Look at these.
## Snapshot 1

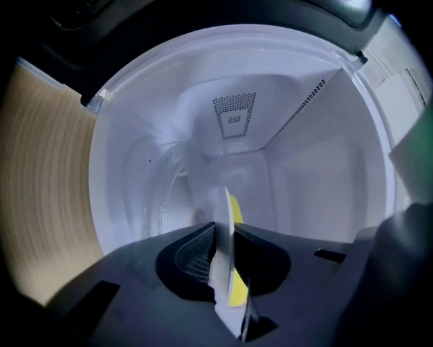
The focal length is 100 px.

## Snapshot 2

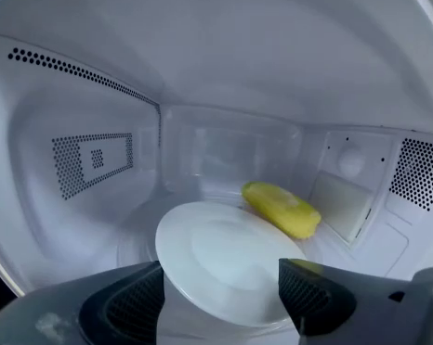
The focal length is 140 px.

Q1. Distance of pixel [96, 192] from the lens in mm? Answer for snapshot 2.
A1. Depth: 133 millimetres.

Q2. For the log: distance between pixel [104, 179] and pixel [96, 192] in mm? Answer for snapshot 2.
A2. It's about 20 millimetres.

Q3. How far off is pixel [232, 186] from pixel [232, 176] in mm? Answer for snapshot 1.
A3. ~32 millimetres

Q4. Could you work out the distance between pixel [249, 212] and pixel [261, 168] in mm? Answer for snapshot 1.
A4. Approximately 145 millimetres.

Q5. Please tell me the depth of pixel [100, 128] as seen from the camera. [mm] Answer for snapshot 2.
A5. It's roughly 131 millimetres from the lens.

